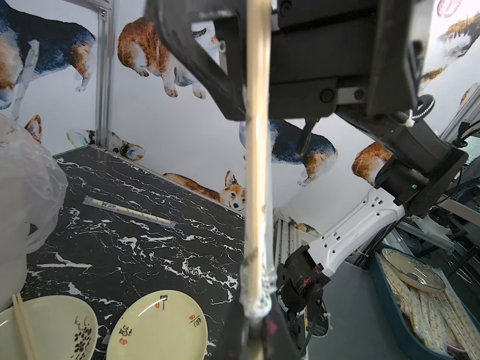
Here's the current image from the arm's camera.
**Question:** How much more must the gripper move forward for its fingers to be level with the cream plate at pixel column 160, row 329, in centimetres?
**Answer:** 13.7 centimetres

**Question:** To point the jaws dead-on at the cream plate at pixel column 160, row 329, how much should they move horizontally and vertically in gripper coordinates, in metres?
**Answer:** Left 0.164 metres / down 0.292 metres

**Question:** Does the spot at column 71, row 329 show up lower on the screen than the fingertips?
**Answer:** Yes

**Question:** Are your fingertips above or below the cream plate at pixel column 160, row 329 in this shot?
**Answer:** Above

